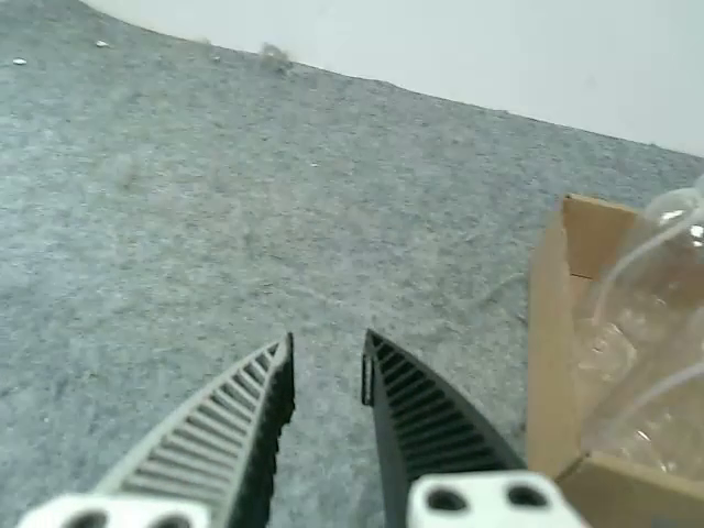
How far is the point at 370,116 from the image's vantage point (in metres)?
0.322

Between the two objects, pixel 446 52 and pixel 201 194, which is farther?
pixel 446 52

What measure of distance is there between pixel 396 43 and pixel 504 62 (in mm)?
87

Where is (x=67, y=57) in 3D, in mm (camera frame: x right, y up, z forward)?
(-191, 142, 336)

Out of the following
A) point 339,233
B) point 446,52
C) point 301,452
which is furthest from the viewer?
point 446,52

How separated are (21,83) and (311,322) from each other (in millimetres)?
255

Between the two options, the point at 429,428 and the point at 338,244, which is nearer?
the point at 429,428

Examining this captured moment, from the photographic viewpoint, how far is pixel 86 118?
29.8 cm

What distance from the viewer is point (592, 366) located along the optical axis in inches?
8.78

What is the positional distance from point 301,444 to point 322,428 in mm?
10

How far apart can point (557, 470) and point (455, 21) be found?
1.109 feet

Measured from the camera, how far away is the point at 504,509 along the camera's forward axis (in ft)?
0.225

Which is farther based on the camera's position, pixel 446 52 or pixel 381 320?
pixel 446 52

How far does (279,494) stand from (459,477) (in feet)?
0.402

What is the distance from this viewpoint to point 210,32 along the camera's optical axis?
0.372m

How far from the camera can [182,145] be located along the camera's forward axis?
0.952 ft

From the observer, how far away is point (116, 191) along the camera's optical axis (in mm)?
263

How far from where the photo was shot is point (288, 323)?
22.2cm

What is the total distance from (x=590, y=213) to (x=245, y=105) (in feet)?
0.703

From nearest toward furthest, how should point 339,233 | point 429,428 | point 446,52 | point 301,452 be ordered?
point 429,428
point 301,452
point 339,233
point 446,52

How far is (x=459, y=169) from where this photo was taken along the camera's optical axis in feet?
0.984

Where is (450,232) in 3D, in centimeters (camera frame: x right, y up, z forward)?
(5.4, 1.8, 26.4)

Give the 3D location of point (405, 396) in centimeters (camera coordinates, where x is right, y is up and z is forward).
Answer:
(1.1, -2.6, 10.2)
